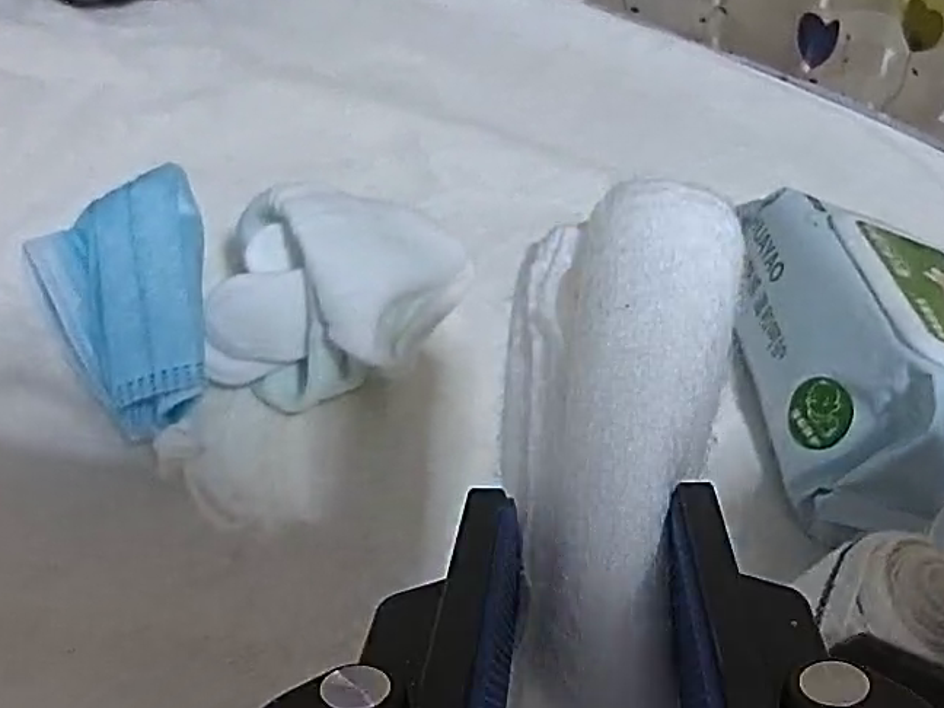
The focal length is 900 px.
The physical width of the white cloth seen at (337, 293) comes out to six centimetres.
For the white cloth seen at (337, 293) versus the white towel seen at (621, 306), closer to the camera is the white towel.
